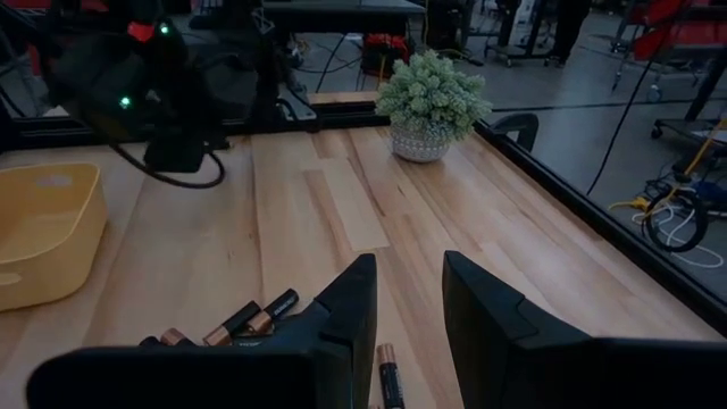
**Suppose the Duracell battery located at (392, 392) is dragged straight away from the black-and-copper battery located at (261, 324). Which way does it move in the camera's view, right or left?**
right

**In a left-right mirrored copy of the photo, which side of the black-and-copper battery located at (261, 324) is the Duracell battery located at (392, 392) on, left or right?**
left

